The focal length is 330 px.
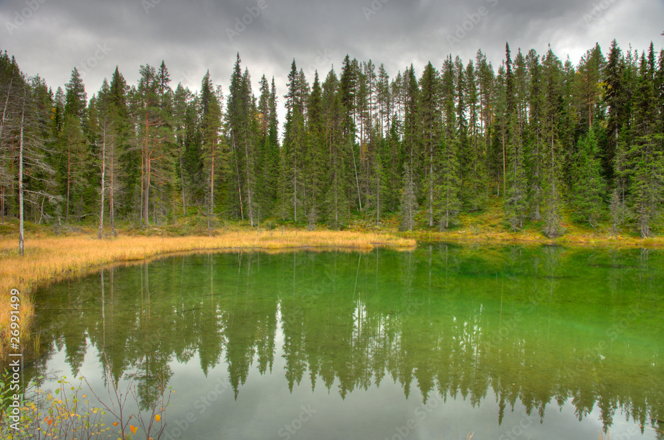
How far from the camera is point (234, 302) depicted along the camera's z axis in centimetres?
1449

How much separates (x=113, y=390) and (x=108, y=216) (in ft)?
158

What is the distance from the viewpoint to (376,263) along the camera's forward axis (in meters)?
26.4

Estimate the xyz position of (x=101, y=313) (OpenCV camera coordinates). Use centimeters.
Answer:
(-858, 348, 1238)

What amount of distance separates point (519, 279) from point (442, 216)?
27.0m

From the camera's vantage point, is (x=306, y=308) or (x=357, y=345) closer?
(x=357, y=345)

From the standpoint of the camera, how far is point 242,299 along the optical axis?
15.1 metres

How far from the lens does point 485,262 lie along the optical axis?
1036 inches

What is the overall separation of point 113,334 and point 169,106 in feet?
157

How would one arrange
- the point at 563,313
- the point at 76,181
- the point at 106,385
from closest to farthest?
the point at 106,385
the point at 563,313
the point at 76,181

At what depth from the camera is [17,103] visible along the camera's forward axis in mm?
19547

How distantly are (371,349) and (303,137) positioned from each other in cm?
4704

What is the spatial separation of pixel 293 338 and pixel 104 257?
18.9 m

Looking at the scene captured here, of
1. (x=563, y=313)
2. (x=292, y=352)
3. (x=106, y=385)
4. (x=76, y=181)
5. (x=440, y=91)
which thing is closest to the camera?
(x=106, y=385)

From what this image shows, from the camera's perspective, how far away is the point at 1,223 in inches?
1289

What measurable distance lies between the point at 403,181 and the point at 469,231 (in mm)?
11627

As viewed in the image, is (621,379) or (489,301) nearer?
(621,379)

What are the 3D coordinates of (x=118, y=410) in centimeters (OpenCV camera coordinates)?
(-432, 386, 674)

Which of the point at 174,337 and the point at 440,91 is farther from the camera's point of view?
the point at 440,91

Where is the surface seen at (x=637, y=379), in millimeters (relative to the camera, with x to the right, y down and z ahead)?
(7304, 3807, 7953)

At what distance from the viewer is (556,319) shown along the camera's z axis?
1264cm

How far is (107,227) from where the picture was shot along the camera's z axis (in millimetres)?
42156

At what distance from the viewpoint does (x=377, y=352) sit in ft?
31.4
